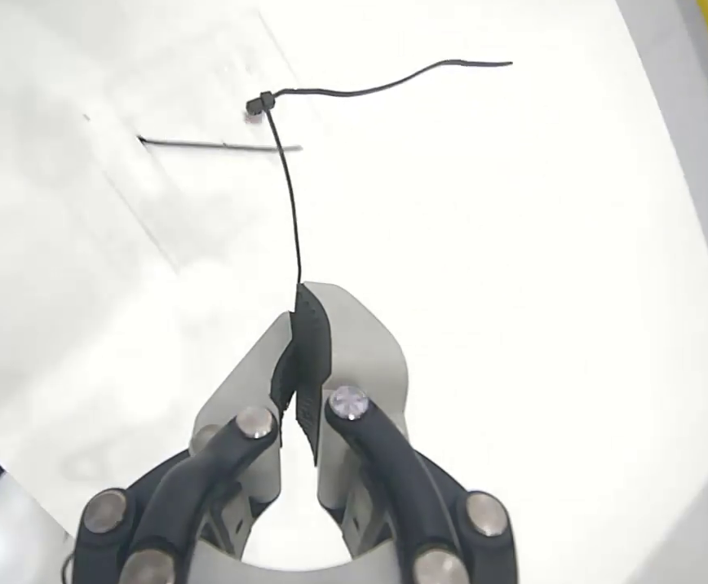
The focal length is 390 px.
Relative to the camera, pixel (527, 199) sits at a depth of 35 cm.
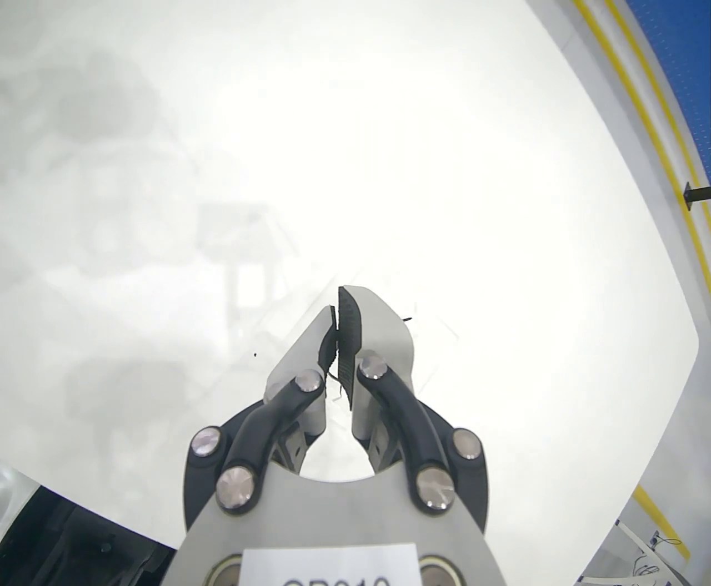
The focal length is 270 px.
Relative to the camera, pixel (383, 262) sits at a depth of 23 cm.
